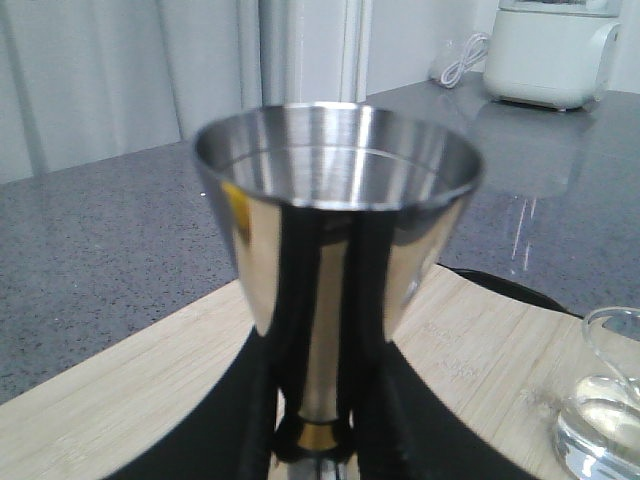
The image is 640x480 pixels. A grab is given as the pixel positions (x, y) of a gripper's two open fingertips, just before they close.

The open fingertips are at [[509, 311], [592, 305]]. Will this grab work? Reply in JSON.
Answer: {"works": false, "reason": "misses"}

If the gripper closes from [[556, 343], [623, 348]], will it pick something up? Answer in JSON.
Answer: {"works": true}

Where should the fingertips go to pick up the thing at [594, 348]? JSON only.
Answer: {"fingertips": [[545, 352], [637, 346]]}

